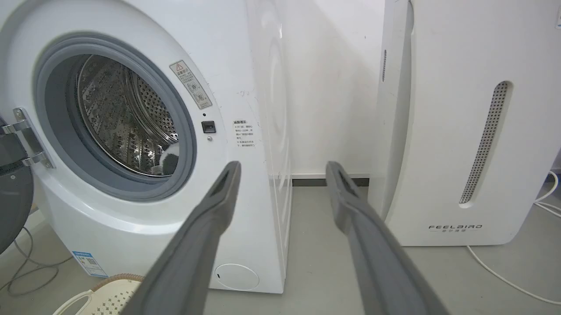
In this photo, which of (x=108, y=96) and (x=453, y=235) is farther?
(x=453, y=235)

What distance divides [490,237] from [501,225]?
0.049 m

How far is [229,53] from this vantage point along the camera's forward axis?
0.987 feet

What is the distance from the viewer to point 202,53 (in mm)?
305

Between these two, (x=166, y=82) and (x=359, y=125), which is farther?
(x=359, y=125)

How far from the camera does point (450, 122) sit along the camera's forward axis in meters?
0.452

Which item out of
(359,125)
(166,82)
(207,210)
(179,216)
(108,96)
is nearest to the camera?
(207,210)

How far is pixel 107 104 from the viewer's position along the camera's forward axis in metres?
0.541

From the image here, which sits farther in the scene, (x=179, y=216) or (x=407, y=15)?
(x=179, y=216)

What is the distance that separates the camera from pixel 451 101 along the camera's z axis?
43.3 centimetres

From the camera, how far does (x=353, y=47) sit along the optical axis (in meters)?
0.731

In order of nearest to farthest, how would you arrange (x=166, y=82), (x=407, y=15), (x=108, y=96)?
(x=166, y=82), (x=407, y=15), (x=108, y=96)

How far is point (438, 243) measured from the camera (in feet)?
2.072

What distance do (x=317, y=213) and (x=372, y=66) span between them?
1.906ft

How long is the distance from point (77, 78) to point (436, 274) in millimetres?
1013

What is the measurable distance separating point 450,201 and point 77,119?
940 mm

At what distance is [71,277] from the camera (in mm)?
672

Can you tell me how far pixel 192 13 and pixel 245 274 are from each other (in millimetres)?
542

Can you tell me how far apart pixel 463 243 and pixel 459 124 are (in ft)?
1.319

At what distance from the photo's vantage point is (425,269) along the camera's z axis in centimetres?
59.7

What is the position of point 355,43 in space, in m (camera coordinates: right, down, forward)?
(0.258, -0.387, 0.724)

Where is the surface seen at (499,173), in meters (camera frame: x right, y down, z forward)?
(0.528, 0.038, 0.493)

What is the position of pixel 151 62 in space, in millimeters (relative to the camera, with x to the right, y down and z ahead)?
(-206, -152, 341)
